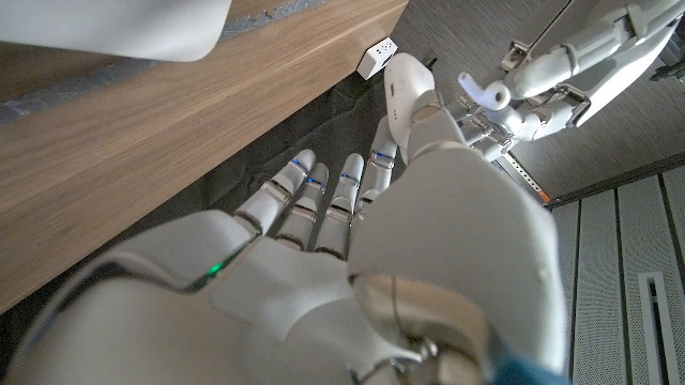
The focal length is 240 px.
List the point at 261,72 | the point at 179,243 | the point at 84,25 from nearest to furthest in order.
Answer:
the point at 179,243, the point at 84,25, the point at 261,72

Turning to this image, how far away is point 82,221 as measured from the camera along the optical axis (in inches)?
12.05

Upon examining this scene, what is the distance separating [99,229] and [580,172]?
243.2 cm

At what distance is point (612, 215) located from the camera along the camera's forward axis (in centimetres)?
146.8

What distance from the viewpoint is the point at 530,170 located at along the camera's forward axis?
1.86 metres

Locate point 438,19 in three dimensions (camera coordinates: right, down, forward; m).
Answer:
(0.641, -1.175, 1.668)

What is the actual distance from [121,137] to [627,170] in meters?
2.47

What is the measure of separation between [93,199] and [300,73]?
0.38m

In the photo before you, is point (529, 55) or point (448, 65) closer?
point (529, 55)

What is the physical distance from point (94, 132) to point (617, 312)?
6.011 feet

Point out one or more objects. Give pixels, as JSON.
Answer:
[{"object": "white AirPod", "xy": [481, 91]}]

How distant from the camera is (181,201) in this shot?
439 mm

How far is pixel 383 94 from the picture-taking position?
0.85 meters

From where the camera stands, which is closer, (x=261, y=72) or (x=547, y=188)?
(x=261, y=72)

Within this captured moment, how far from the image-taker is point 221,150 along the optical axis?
1.472 ft

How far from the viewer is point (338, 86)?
2.427ft

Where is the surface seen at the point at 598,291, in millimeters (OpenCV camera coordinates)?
(1294, 430, 1222)

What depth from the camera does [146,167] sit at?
328 millimetres
